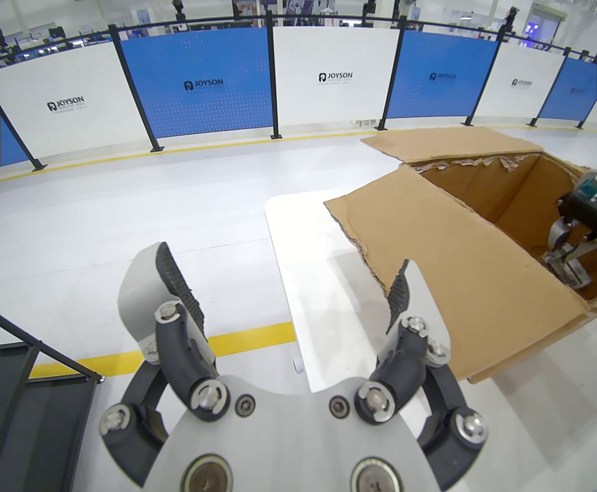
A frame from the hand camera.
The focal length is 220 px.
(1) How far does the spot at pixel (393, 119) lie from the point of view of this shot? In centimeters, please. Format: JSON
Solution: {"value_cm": 290.3}
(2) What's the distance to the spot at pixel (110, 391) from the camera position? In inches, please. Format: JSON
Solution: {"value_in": 32.7}
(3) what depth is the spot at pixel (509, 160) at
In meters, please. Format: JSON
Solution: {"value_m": 0.331}
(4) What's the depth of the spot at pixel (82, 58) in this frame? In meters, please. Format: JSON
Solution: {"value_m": 1.851}
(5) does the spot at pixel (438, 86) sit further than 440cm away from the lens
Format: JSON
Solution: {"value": false}
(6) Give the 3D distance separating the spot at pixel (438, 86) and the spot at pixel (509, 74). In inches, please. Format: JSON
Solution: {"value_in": 45.1}
